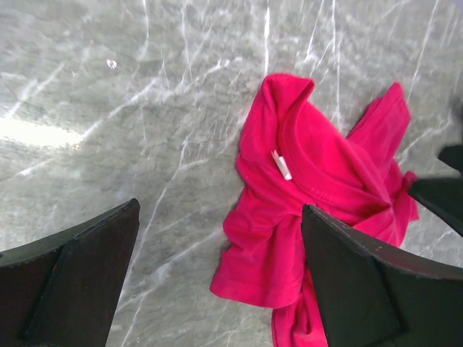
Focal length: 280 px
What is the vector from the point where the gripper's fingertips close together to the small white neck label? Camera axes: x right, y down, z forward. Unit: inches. (2.0, -1.3, 4.6)
